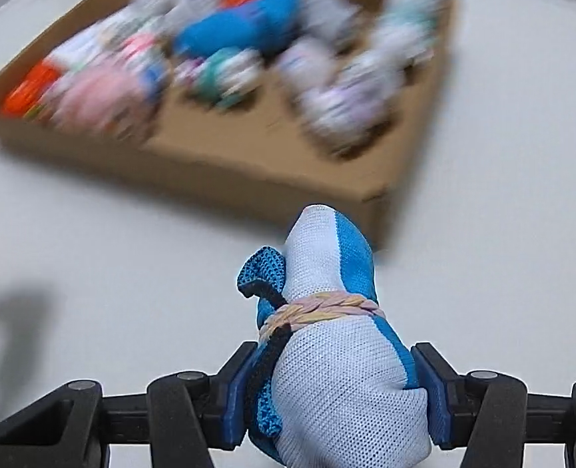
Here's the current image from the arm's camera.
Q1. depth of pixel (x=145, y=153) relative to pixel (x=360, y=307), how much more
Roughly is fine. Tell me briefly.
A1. About 5 in further away.

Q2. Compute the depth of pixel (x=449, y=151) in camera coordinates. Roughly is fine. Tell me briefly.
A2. Pixel (x=449, y=151) sits about 11 in away.

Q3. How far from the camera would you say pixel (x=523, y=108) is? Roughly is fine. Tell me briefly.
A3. About 12 in.

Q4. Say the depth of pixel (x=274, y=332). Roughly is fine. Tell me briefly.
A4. That's 5 in.

